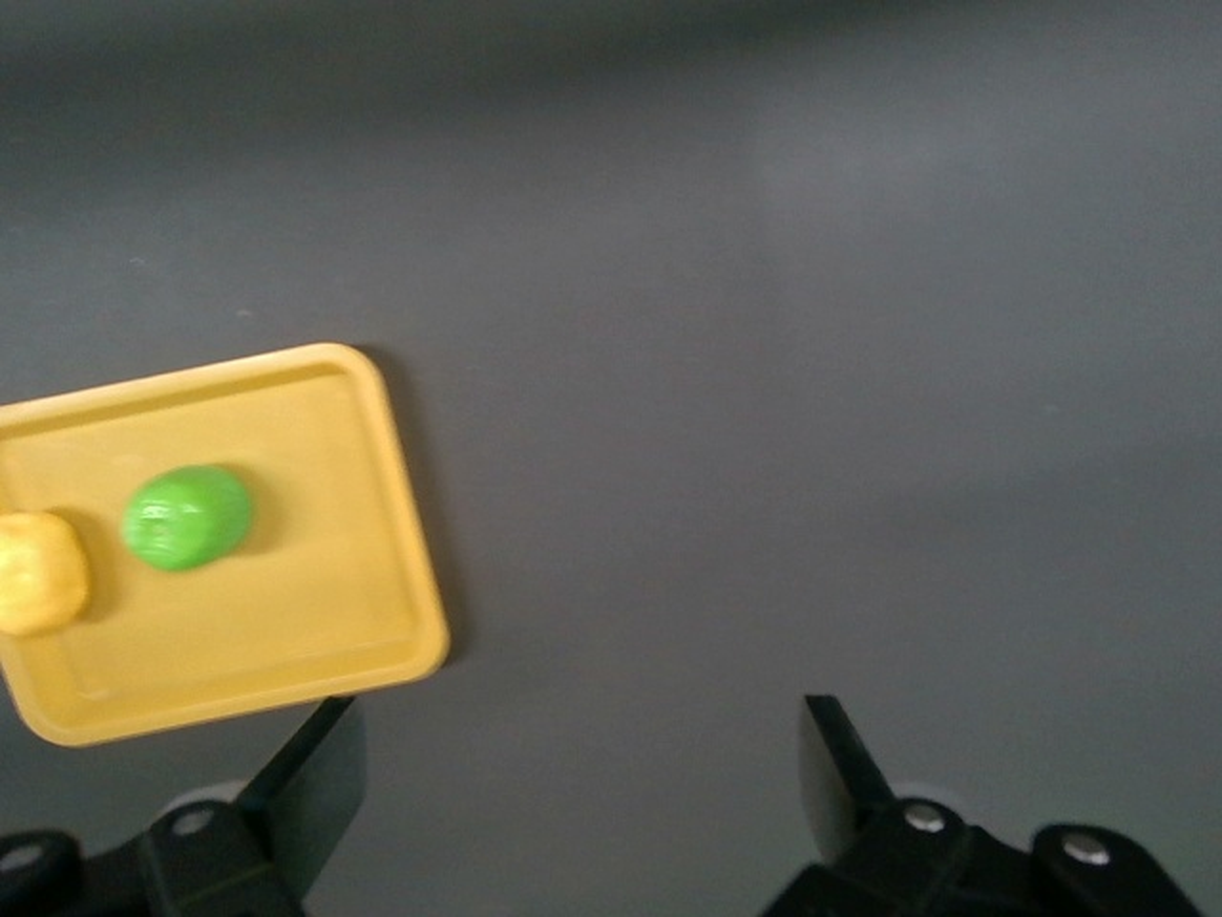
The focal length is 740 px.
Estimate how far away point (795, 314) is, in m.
0.560
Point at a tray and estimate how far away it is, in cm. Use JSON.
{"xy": [325, 606], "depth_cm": 58.2}
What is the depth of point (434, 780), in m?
0.617
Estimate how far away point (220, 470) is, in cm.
54.6
